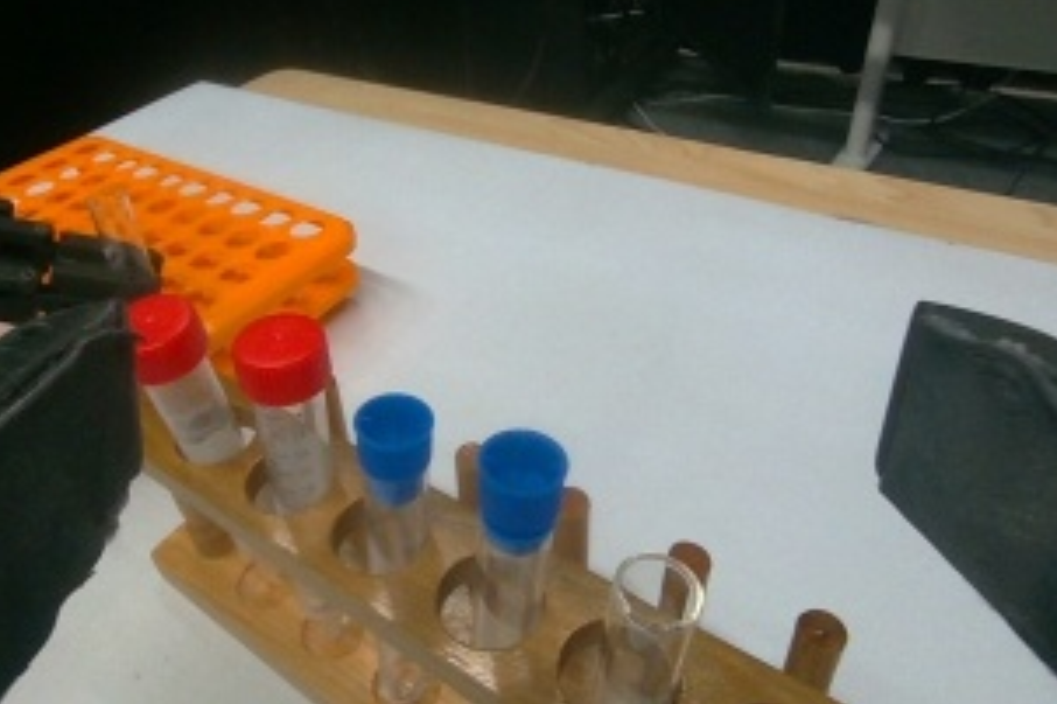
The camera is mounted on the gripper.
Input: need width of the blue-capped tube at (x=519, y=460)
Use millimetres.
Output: 12
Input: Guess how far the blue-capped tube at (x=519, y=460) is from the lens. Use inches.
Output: 5.6
